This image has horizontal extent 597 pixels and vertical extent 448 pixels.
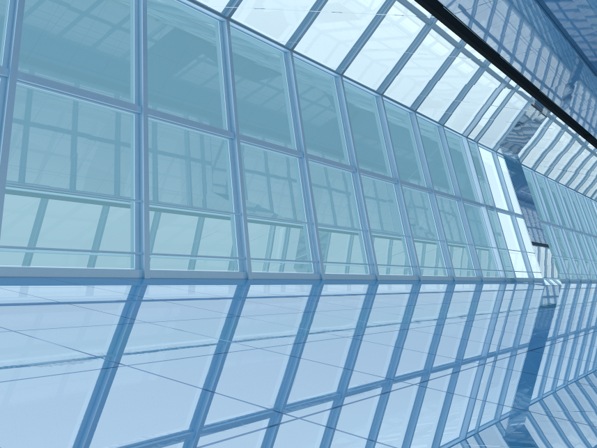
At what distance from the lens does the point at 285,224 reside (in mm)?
43959

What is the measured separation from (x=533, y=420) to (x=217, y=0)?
8.25 metres

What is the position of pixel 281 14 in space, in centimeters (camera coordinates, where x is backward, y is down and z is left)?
(-930, -334, 31)

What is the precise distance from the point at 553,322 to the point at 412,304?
1626 millimetres

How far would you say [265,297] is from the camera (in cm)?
702

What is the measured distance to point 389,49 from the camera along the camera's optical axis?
387 inches

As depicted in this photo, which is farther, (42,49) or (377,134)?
(42,49)

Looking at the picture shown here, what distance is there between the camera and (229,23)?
420 inches

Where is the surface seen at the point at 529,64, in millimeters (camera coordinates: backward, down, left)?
(-9062, -2440, -3696)

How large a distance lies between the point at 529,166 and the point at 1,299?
2381 centimetres

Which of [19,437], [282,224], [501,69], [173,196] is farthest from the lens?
[173,196]

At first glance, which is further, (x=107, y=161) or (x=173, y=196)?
(x=107, y=161)

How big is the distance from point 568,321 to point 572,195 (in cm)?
5044

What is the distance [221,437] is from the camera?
223cm

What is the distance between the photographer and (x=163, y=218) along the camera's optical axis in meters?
51.7

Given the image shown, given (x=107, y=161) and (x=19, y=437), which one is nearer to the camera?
(x=19, y=437)

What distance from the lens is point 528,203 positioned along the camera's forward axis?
20.6m

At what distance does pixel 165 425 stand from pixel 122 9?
59130 millimetres

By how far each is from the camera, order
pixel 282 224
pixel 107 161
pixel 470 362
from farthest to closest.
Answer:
1. pixel 107 161
2. pixel 282 224
3. pixel 470 362

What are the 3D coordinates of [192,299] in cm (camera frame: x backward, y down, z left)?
(-616, 67, 100)

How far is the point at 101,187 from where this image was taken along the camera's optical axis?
54869 millimetres

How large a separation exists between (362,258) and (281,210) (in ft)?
27.4

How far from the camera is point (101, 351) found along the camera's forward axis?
3397mm
